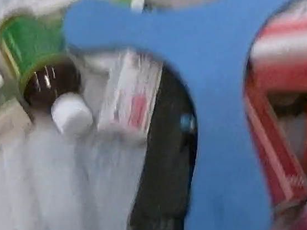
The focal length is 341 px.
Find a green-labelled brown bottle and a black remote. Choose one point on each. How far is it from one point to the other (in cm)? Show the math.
Green-labelled brown bottle: pixel (46, 66), depth ≈ 25.5 cm
Black remote: pixel (165, 166), depth ≈ 22.1 cm
Offset across the image ≈ 12.2 cm
Depth offset = 25.5 - 22.1 = 3.4 cm
Total distance = √(offset across the image² + depth offset²) = √(12.2² + 3.4²) = 12.7 cm
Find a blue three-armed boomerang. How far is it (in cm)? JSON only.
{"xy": [206, 55], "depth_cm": 22.3}
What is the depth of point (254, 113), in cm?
21.6
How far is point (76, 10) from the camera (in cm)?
27.4
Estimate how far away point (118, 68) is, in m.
0.254
